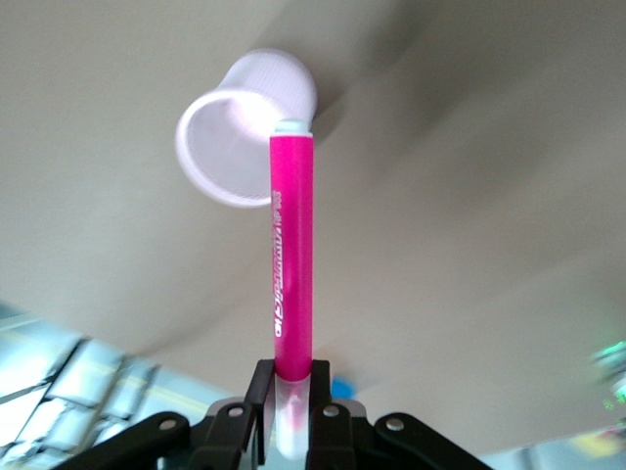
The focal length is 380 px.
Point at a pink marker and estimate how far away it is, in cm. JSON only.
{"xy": [291, 139], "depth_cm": 11.4}
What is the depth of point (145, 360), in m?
0.69
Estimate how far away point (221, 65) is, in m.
0.32
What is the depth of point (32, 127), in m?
0.37
